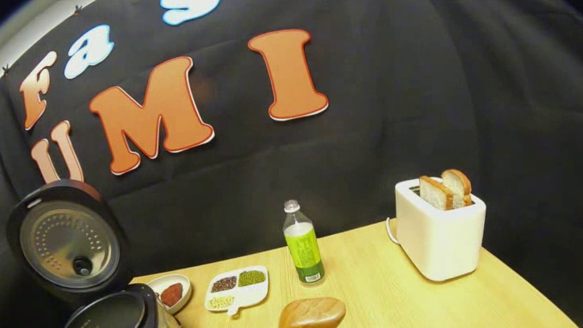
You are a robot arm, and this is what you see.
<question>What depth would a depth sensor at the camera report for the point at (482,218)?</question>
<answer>13.4 inches.</answer>
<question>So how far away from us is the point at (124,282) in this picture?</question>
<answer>14.1 inches.</answer>
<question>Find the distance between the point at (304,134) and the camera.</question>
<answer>27.8 inches.</answer>
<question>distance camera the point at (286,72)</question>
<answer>26.6 inches.</answer>
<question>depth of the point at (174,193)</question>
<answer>28.1 inches.</answer>
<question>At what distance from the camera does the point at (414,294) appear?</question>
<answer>14.7 inches.</answer>
